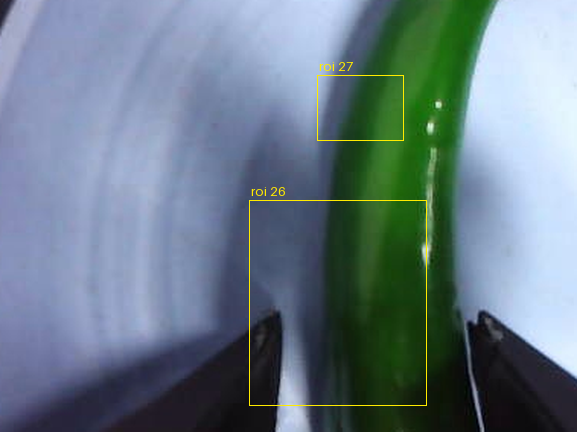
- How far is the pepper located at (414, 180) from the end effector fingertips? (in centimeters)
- about 3.2 cm
